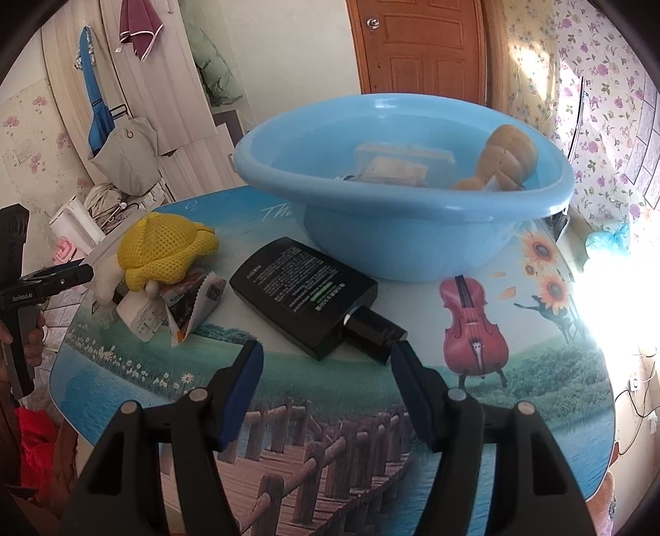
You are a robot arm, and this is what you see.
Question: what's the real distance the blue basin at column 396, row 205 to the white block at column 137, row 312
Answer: 201 mm.

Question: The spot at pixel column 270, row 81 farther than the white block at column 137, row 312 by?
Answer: 1011 mm.

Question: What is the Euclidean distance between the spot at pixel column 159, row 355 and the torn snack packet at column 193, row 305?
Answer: 57 mm.

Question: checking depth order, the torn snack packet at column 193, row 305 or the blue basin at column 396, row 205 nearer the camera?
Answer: The blue basin.

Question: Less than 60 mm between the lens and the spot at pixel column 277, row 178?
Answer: No.

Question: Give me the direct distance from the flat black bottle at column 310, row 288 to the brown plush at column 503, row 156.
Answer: 161 mm.

